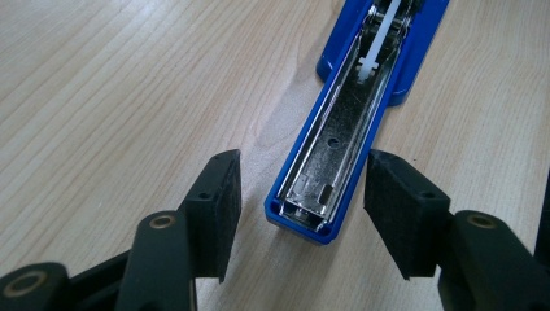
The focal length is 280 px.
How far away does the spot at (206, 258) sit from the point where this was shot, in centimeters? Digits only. 7.2
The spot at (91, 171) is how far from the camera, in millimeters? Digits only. 133
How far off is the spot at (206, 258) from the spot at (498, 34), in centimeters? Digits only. 20.3
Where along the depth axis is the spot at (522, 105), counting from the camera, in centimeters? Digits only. 14.8
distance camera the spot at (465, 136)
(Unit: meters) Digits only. 0.141
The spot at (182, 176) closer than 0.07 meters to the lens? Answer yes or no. No
